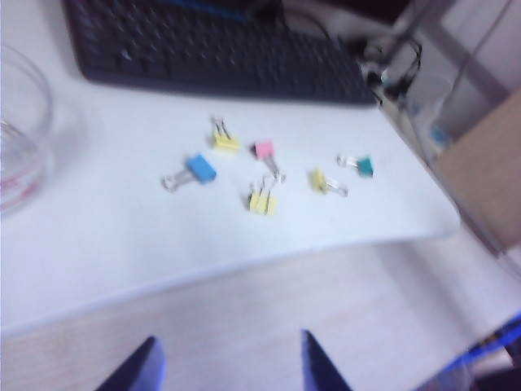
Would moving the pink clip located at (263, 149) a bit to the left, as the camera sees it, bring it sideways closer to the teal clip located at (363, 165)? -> no
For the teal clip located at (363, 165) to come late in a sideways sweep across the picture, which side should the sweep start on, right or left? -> left
